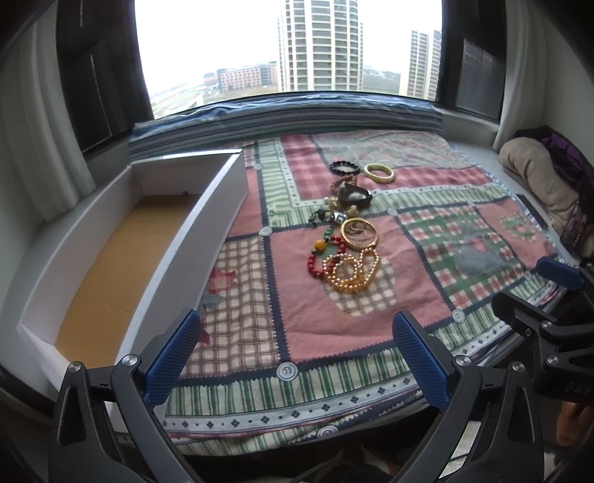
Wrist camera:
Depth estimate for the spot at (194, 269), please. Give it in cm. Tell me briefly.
Its depth is about 28.7 centimetres.
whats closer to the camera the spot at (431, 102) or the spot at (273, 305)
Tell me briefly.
That's the spot at (273, 305).
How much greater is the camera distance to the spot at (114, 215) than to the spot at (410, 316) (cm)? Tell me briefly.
Around 31.2 centimetres deeper.
